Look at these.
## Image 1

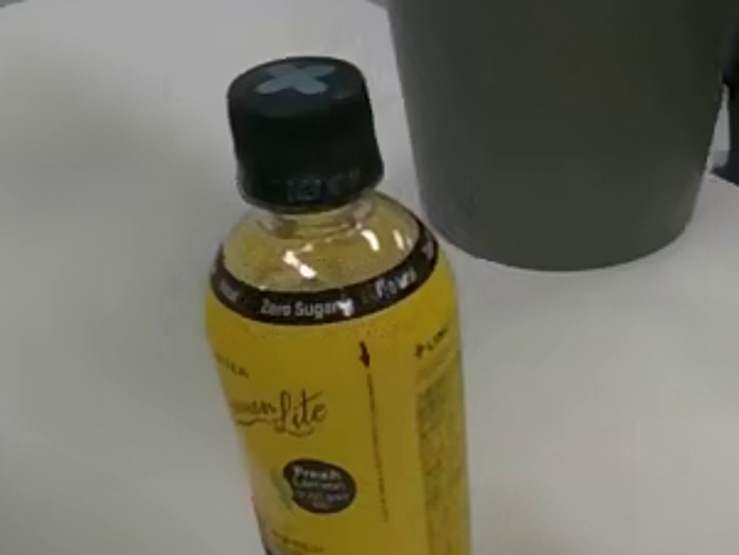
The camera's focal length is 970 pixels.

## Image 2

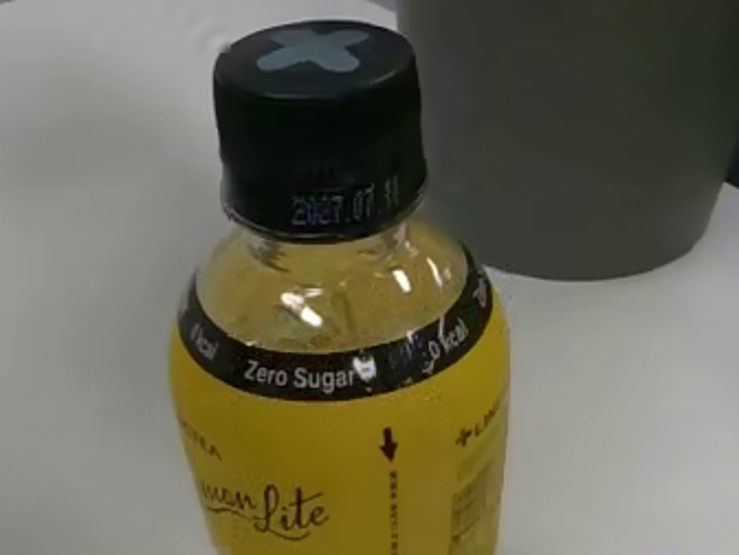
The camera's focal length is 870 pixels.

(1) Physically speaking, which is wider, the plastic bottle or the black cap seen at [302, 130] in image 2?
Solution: plastic bottle
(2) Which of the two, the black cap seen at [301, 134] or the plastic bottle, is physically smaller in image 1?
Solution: black cap
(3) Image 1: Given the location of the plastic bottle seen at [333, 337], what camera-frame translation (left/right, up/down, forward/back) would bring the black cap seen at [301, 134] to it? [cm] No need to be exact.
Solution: right: 0, down: 4 and forward: 2
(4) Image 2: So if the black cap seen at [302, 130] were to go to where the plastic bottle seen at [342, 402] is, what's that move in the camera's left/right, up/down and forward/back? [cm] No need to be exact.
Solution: right: 1, down: 4 and forward: 2
